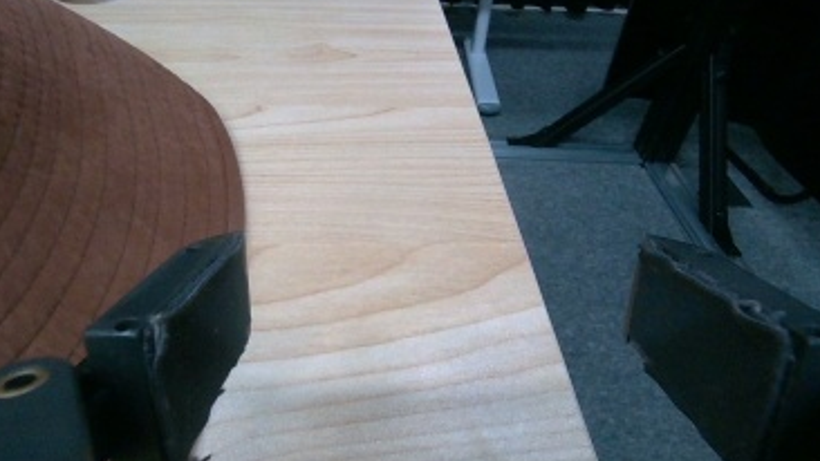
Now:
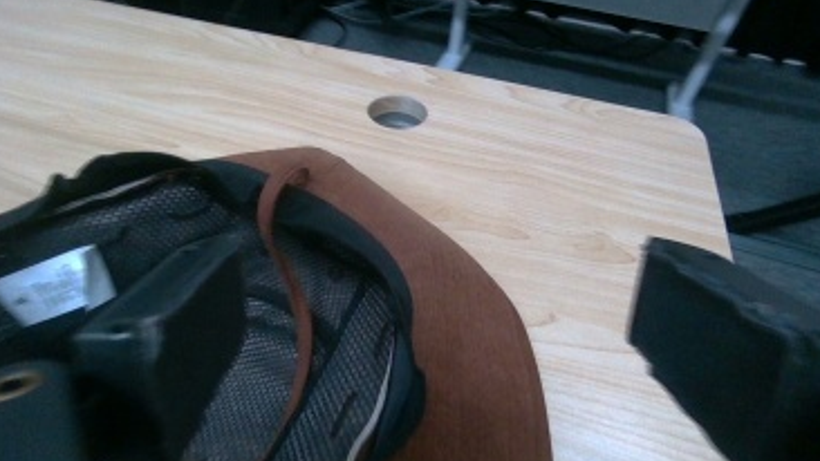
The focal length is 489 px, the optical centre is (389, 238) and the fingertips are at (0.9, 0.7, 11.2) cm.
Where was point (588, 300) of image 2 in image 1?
[301, 90]
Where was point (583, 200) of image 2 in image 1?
[302, 25]
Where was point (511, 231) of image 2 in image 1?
[220, 56]
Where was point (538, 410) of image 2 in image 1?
[230, 175]
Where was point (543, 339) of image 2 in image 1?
[246, 125]
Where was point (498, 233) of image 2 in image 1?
[205, 60]
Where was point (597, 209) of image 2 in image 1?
[316, 29]
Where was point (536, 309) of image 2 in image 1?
[241, 106]
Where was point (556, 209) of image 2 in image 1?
[272, 35]
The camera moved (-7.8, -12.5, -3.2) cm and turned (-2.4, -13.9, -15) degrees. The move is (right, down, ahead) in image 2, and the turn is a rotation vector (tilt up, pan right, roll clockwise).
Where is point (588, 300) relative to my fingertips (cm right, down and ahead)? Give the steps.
Same point in image 1: (301, 90)
Lens distortion: small
With the camera's turn undone = (301, 90) rotated by (2.4, 13.9, 15) degrees = (463, 66)
Disparity in y = 66 - 300 = -234 px
Pixels from centre = 66 - 238 = -172 px
Depth = (focal length · move down - pixels from centre · move ahead) / disparity = (489 · (-12.5) - (-172) · (-3.2)) / (-234) = (-6112.5 - 550.4) / (-234) = -6662.9 / (-234) = 28.5 cm
Right of the camera = (x - centre x) · depth / focal length = (588 - 389) · 28.5 / 489 = 11.6 cm
Down from the camera = (y - centre y) · depth / focal length = (300 - 238) · 28.5 / 489 = 3.6 cm
From the fingertips = (right, down, depth) - fingertips = (11.6, 3.6, 28.5) - (0.9, 0.7, 11.2) = (10.7, 2.9, 17.3) cm
Between the fingers? no
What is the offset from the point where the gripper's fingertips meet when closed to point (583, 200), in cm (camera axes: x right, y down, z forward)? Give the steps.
Same point in image 1: (302, 25)
Lens distortion: small
With the camera's turn undone = (302, 25) rotated by (2.4, 13.9, 15) degrees = (482, 0)
Disparity in y = 0 - 200 = -200 px
Pixels from centre = 0 - 238 = -238 px
Depth = (focal length · move down - pixels from centre · move ahead) / disparity = (489 · (-12.5) - (-238) · (-3.2)) / (-200) = (-6112.5 - 761.6) / (-200) = -6874.1 / (-200) = 34.4 cm
Right of the camera ≈ 13.8 cm
Down from the camera ≈ -2.7 cm
From the fingertips = (right, down, depth) - fingertips = (13.8, -2.7, 34.4) - (0.9, 0.7, 11.2) = (12.9, -3.4, 23.2) cm
Between the fingers? no
